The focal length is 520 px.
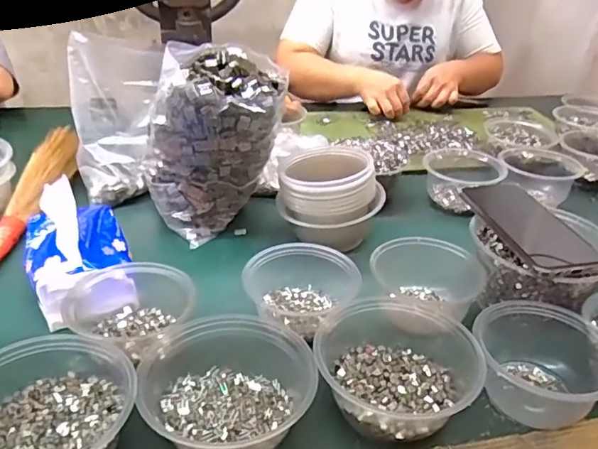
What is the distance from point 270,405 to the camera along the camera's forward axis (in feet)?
1.41

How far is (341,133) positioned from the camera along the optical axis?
0.97 m

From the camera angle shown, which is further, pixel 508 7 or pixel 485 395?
pixel 508 7

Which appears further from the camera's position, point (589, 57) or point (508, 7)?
point (508, 7)

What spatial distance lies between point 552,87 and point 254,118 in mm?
1175

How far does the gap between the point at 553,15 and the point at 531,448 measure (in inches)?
52.41

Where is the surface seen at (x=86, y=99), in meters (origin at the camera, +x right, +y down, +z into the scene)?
(-0.300, -0.176, 0.734)

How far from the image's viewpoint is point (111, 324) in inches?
19.53

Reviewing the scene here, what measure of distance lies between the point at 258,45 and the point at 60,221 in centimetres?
137.0

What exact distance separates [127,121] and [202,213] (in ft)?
0.72

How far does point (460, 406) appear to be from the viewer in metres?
0.41

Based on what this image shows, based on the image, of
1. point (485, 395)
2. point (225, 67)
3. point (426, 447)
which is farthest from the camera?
point (225, 67)

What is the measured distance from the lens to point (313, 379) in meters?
0.41

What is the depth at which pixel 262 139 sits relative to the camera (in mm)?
637

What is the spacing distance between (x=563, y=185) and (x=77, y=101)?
71.1 cm

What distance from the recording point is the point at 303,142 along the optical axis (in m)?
0.79

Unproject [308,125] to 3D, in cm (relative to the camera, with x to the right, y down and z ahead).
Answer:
(1.8, -18.5, 97.3)

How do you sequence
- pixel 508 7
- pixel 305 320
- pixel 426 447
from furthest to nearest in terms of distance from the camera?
1. pixel 508 7
2. pixel 305 320
3. pixel 426 447

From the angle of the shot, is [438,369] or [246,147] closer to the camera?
[438,369]

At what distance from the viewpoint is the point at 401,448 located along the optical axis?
1.353 ft

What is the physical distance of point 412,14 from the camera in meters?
1.11

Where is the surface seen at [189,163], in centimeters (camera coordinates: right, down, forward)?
(-13.1, -7.4, 62.8)

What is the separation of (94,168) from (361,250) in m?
0.39
